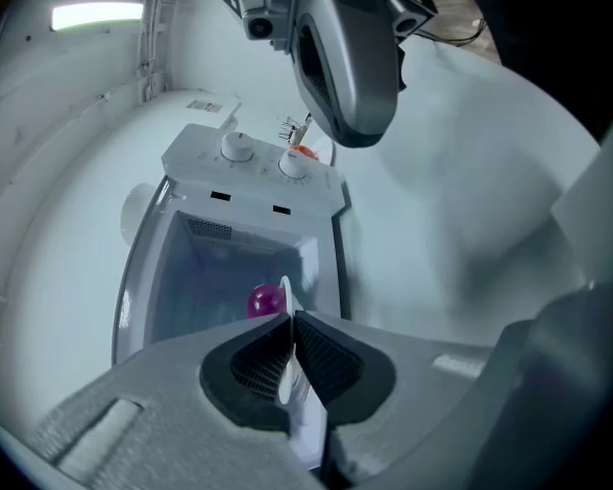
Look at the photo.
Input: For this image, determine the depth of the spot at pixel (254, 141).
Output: 18.5cm
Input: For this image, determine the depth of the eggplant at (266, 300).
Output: 14.7cm
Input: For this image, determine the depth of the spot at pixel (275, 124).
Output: 248.5cm
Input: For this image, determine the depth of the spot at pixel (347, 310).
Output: 20.7cm
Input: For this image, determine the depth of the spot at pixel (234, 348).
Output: 5.7cm
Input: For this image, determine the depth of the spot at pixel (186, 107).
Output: 158.3cm
